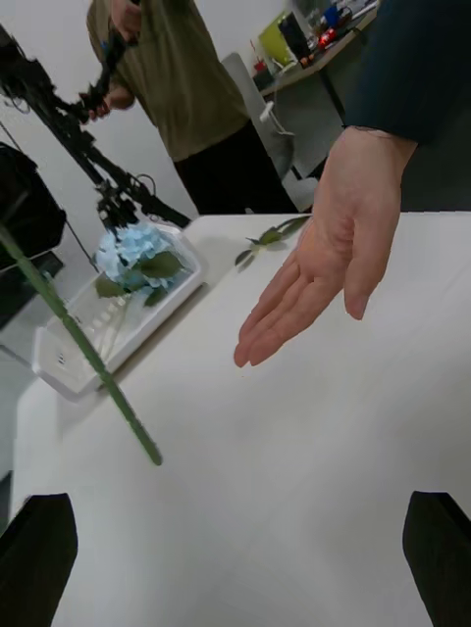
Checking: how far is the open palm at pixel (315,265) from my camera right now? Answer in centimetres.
28.4 cm or so.
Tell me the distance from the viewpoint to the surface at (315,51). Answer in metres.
Estimated at 1.917 m.
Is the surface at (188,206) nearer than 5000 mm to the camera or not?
Yes.
